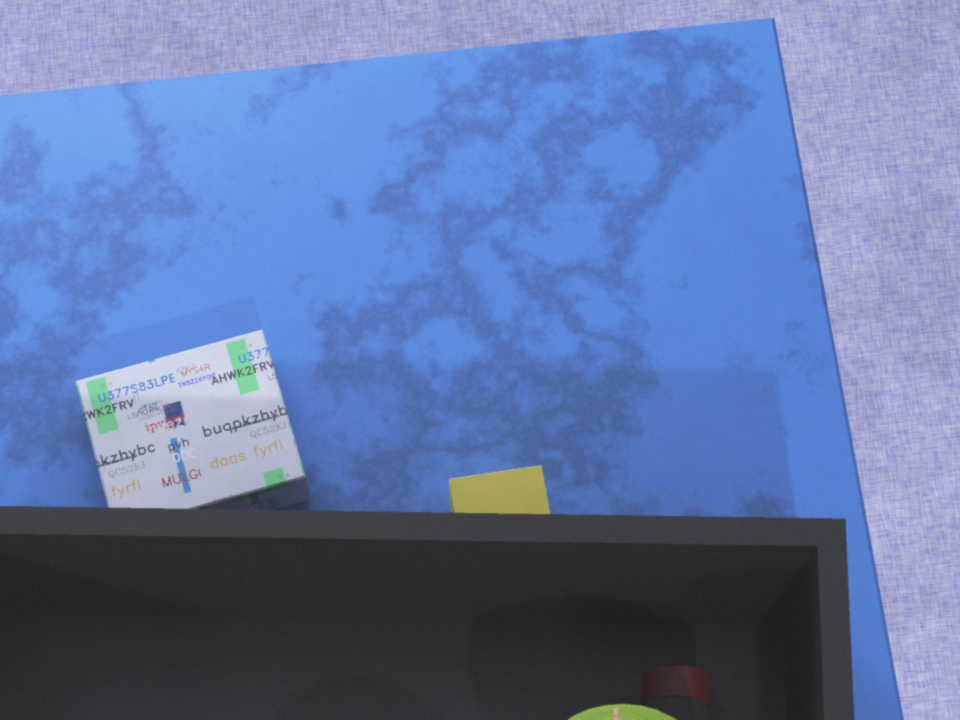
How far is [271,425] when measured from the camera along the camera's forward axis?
110.5 cm

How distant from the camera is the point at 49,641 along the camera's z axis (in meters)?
1.097

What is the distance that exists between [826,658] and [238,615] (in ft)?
0.903

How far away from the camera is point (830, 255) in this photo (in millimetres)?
2017

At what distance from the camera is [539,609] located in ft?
3.553

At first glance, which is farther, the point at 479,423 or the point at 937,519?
the point at 937,519

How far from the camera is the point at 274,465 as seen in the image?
109.8 centimetres

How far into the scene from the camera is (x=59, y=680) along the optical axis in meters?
1.090

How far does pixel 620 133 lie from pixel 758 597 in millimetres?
258

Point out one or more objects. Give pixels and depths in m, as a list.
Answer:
- box (195, 431): 1.104 m

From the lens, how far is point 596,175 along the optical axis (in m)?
1.188

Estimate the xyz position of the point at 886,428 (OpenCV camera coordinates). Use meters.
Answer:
(0.324, 0.055, 1.961)

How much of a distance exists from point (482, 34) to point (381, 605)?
1.085 metres

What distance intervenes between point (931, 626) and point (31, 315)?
0.956 meters

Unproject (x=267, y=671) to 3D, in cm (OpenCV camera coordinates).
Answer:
(-9.4, 13.9, 109.2)

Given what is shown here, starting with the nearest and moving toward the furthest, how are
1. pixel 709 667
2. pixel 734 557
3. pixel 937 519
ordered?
pixel 734 557 < pixel 709 667 < pixel 937 519

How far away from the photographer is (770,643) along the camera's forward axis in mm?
1098

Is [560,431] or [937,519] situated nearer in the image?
[560,431]
